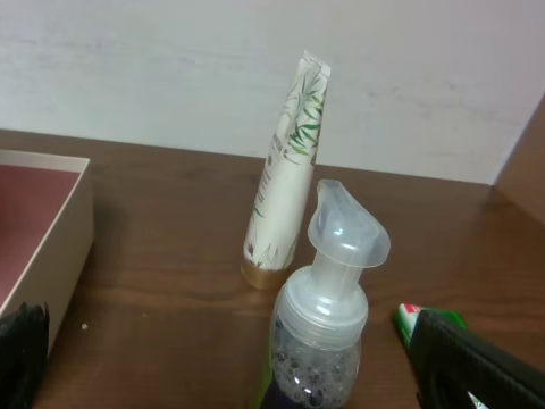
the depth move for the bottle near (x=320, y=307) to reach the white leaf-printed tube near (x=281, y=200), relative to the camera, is farther
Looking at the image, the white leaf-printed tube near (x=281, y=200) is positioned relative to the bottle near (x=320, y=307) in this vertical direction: up.
